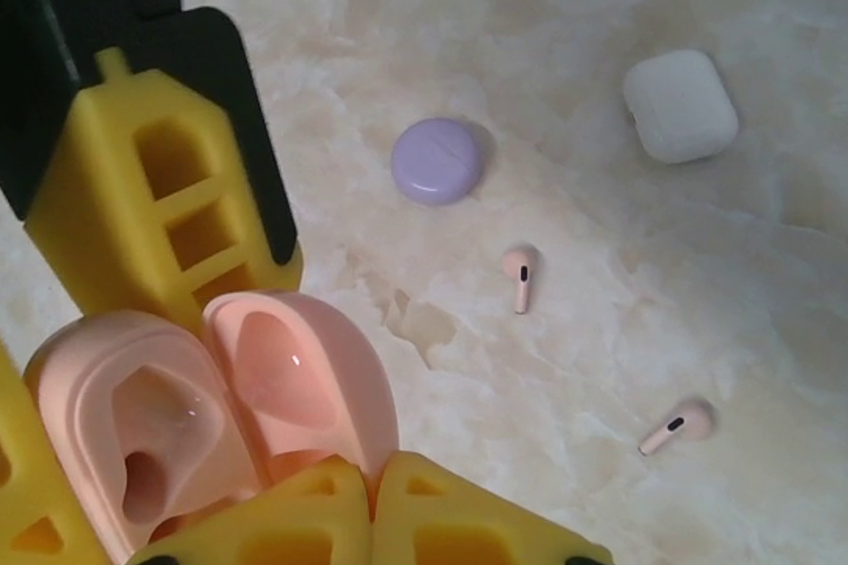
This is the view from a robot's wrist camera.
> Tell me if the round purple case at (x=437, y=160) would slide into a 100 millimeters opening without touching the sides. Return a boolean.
True
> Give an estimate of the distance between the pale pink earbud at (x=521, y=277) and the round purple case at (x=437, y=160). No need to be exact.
77 millimeters.
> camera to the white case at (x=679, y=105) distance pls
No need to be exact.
305 millimeters.
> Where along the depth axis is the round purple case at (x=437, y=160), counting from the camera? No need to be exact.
328 millimeters.
